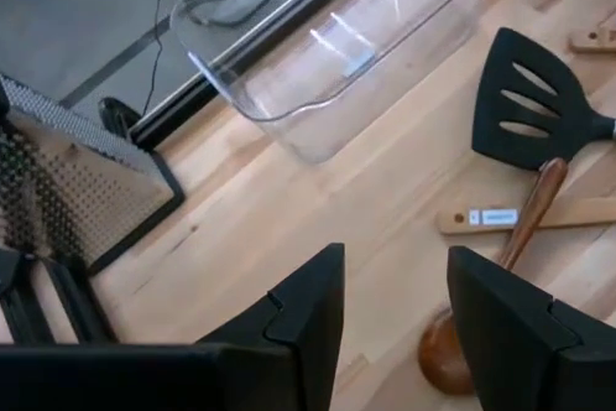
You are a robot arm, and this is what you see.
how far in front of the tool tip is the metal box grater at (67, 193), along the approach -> roughly 21.4cm
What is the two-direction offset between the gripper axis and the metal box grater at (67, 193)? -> 25.2cm to the left, 5.4cm down
